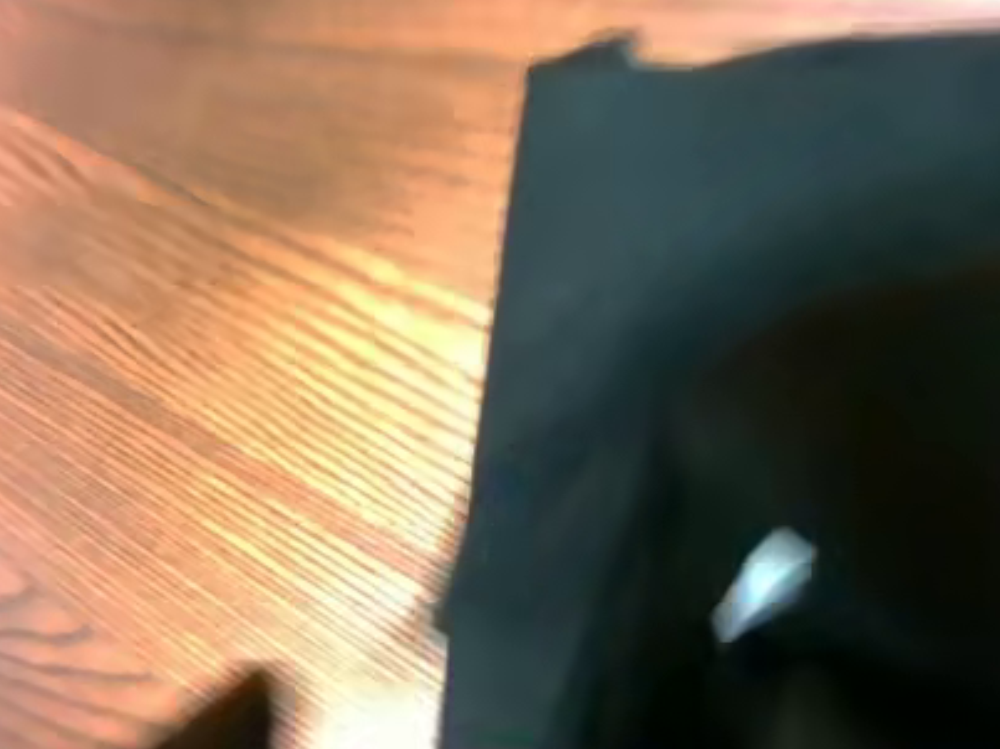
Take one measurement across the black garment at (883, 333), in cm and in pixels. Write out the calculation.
Real size ~ 15.8 cm
Edge pixels: (883, 40), (883, 727)
Size in pixels = 727 - 40 = 687 px
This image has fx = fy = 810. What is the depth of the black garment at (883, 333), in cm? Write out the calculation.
Distance = focal length * real size / size in pixels = 810 * 15.8 / 687 = 18.6 cm
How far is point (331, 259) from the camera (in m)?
0.238
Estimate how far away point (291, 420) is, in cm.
24.8
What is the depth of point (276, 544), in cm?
25.4
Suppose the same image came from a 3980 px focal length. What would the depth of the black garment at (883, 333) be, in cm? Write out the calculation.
Distance = focal length * real size / size in pixels = 3980 * 15.8 / 687 = 91.5 cm
